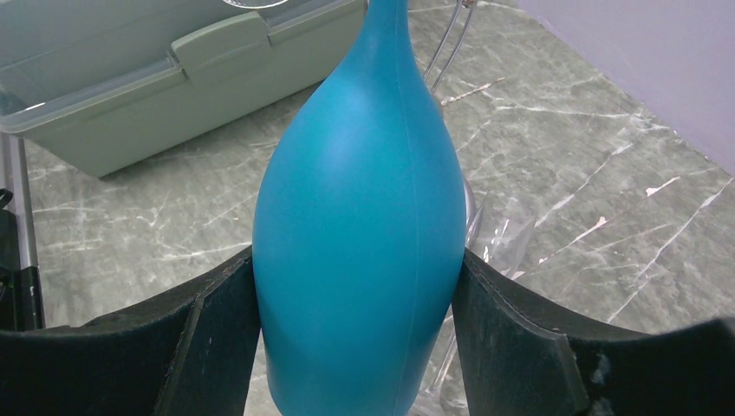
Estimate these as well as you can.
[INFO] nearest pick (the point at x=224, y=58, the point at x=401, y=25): point at x=401, y=25
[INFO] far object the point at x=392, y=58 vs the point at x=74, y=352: point at x=392, y=58
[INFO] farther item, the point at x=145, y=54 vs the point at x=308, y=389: point at x=145, y=54
